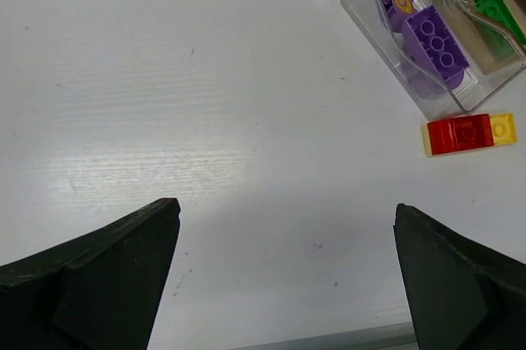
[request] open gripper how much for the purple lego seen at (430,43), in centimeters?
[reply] 3.8 cm
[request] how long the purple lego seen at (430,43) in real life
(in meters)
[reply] 0.076 m
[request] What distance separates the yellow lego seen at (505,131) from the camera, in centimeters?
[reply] 39.8 cm
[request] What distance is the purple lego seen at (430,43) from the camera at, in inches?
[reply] 13.4 in
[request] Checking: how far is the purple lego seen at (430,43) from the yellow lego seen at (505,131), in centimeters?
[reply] 13.1 cm
